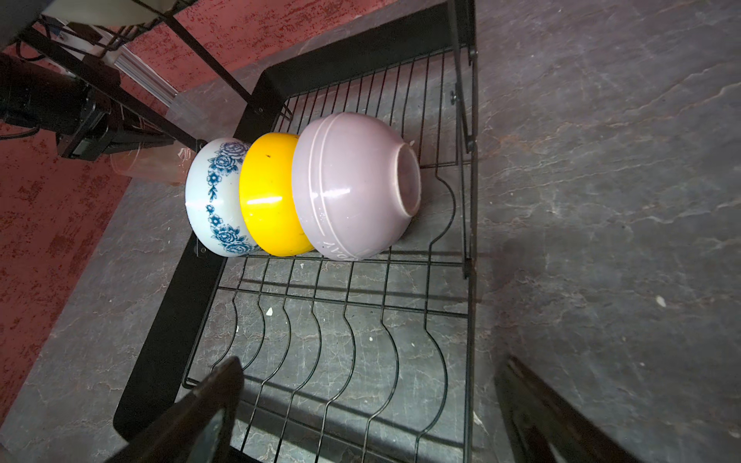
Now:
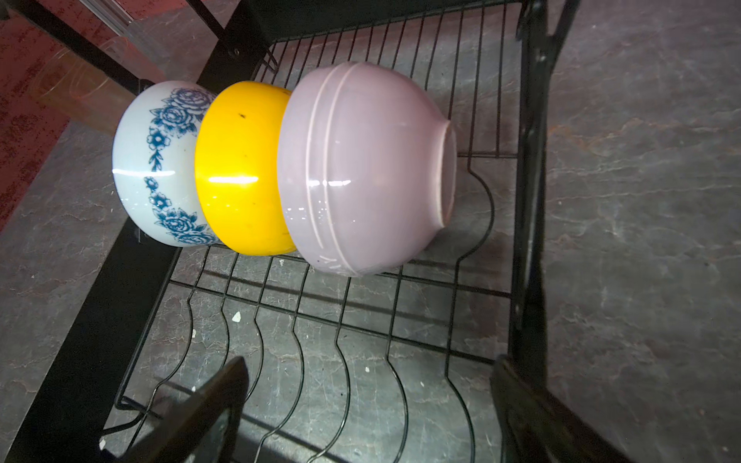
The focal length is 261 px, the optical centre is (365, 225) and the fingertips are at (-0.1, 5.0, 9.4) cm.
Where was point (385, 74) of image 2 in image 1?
[360, 118]
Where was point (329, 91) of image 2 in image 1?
[321, 134]
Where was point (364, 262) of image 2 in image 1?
[357, 246]
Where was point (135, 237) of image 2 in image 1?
[194, 253]
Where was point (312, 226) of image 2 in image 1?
[317, 223]
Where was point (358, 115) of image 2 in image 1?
[344, 147]
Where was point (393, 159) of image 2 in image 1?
[365, 173]
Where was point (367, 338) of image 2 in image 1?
[369, 315]
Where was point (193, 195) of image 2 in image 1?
[237, 214]
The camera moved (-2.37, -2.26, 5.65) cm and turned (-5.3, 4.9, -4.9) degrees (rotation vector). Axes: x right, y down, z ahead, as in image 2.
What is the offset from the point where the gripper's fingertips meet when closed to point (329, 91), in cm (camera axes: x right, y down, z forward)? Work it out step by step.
Same point in image 1: (321, 134)
Lens distortion: small
Without the rotation = (321, 134) rotated by (5.3, -4.9, 4.9) degrees = (305, 99)
Disparity in x = 305 − 329 = -24 px
Pixels from centre = 305 − 365 = -60 px
Depth = (focal length × move right − pixels from centre × move ahead) ÷ disparity = (261 × (-2.37) − (-60) × 5.65) ÷ (-24) = (-618.57 − (-339)) ÷ (-24) = -279.57 ÷ (-24) = 11.6 cm
Right of the camera ≈ -1.6 cm
Down from the camera ≈ -5.6 cm
From the fingertips = (right, down, depth) − fingertips = (-1.6, -5.6, 11.6) − (-0.1, 5.0, 9.4) = (-1.5, -10.6, 2.2) cm
Between the fingers? no
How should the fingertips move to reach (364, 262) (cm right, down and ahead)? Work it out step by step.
Same point in image 1: (357, 246)
Lens distortion: small
Without the rotation = (357, 246) rotated by (5.3, -4.9, 4.9) degrees = (334, 220)
Disparity in y = 220 − 262 = -42 px
Pixels from centre = 220 − 225 = -5 px
Depth = (focal length × move down − pixels from centre × move ahead) ÷ disparity = (261 × (-2.26) − (-5) × 5.65) ÷ (-42) = (-589.86 − (-28.25)) ÷ (-42) = -561.61 ÷ (-42) = 13.4 cm
Right of the camera = (x − centre x) × depth ÷ focal length = (364 − 365) × 13.4 ÷ 261 = -0.1 cm
Down from the camera = (y − centre y) × depth ÷ focal length = (262 − 225) × 13.4 ÷ 261 = 1.9 cm
From the fingertips = (right, down, depth) − fingertips = (-0.1, 1.9, 13.4) − (-0.1, 5.0, 9.4) = (0.0, -3.1, 4.0) cm
Between the fingers? no
